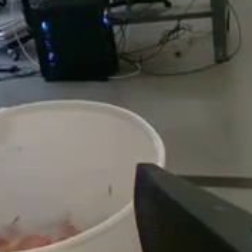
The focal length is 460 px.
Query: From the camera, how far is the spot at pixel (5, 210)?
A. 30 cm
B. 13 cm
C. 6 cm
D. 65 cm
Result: A
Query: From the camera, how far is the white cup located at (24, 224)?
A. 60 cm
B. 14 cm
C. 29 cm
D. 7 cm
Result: C
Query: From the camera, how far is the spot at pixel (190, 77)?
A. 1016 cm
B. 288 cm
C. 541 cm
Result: B
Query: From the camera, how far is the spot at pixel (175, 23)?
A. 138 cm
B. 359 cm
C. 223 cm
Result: B
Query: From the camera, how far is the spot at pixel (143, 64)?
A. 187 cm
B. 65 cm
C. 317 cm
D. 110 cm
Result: C
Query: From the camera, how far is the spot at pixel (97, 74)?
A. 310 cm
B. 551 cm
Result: A
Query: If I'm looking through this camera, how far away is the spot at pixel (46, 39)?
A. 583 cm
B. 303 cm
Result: B
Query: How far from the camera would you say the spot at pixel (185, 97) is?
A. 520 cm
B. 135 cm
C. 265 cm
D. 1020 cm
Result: C
